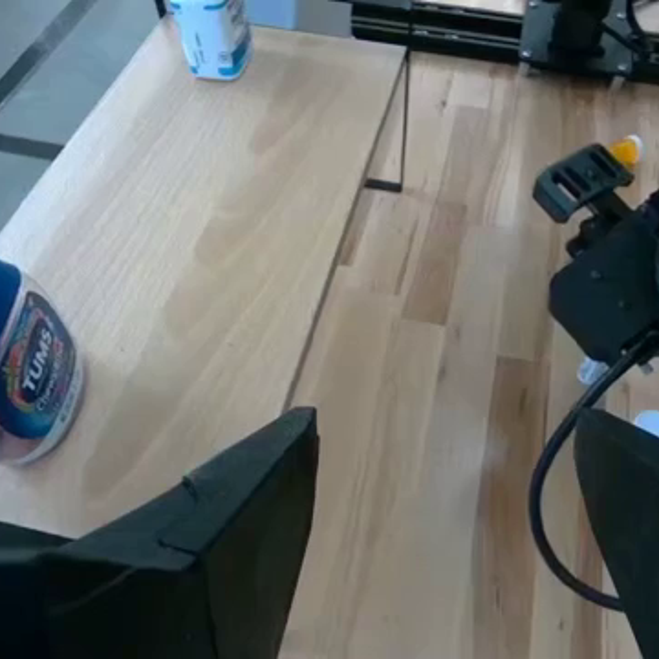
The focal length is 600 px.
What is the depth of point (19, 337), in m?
0.232
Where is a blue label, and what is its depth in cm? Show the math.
Position in the image: (32, 378)
Edges: (11, 433), (57, 317)
Apparent span = sqrt((57 - 11)^2 + (433 - 317)^2) = 125 px
True span: about 5.3 cm
Distance = focal length * true span / apparent span = 600 * 5.3 / 125 = 25.4 cm
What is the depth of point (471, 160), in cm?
60.8
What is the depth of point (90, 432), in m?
0.278
